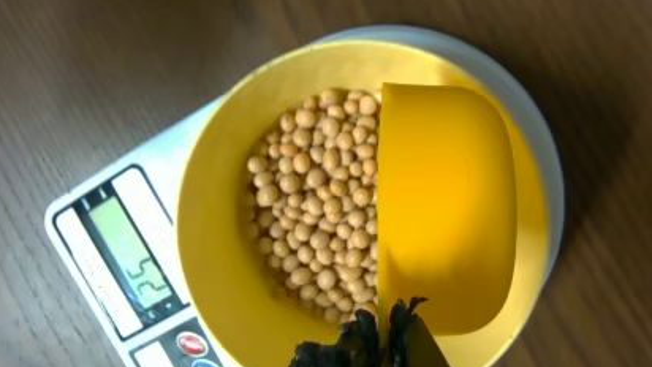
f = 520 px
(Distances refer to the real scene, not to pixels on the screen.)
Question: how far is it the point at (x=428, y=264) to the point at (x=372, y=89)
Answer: 9.0 cm

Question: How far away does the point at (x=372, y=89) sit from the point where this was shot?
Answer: 18.8 cm

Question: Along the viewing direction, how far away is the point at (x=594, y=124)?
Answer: 22.6 cm

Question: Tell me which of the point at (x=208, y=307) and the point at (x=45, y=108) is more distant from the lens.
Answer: the point at (x=45, y=108)

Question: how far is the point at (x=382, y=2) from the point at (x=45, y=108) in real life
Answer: 17.1 cm

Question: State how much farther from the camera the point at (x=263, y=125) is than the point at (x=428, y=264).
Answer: 7.0 cm

